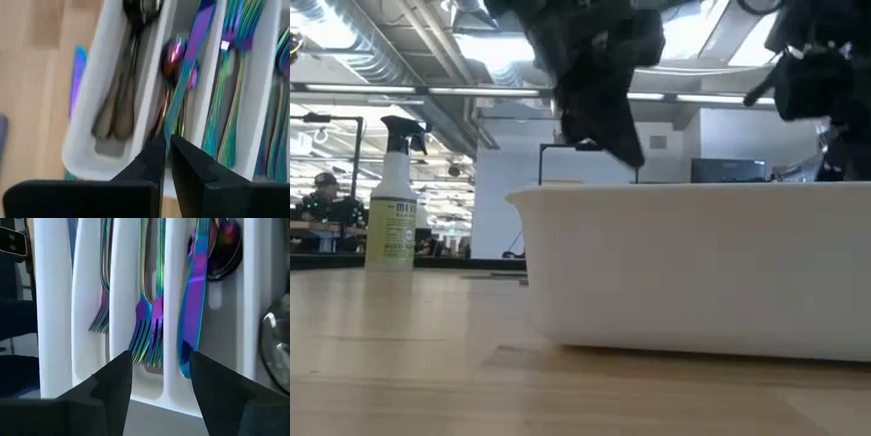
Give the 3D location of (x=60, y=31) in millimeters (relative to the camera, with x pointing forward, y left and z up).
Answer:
(238, 104, 95)

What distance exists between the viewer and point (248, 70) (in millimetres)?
230

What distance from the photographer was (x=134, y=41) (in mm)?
229

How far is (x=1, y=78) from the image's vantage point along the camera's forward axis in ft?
0.722

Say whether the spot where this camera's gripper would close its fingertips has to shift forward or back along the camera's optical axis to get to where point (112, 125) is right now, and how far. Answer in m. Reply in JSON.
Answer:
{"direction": "forward", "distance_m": 0.101}

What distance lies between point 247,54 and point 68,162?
0.748ft

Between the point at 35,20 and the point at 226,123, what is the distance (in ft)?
0.850

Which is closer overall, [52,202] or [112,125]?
[52,202]

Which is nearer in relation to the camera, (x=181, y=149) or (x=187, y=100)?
(x=181, y=149)

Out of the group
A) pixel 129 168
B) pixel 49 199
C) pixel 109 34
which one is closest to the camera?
pixel 49 199

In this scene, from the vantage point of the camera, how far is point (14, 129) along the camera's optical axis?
0.210 m

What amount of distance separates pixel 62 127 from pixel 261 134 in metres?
0.211

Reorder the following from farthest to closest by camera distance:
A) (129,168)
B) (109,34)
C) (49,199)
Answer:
1. (109,34)
2. (129,168)
3. (49,199)

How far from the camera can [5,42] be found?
230mm

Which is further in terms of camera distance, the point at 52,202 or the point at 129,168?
the point at 129,168

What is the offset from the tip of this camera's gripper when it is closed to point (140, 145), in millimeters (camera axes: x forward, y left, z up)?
(88, 14, -17)

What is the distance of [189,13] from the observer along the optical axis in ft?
0.774

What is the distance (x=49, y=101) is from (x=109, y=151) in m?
0.089

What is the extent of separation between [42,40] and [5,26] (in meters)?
0.048

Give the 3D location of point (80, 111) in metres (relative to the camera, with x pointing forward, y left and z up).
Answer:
(0.175, 0.058, -0.002)

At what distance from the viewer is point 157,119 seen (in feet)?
0.698

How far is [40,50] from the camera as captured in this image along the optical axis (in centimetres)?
23.1

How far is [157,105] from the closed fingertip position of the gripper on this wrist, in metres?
0.110

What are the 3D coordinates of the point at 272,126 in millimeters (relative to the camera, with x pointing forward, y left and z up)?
(220, -144, -19)

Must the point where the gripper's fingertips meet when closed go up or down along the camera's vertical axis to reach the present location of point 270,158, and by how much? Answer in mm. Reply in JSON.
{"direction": "down", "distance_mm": 34}

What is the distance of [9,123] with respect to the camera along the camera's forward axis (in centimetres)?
21.1

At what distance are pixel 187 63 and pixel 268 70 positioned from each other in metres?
0.087
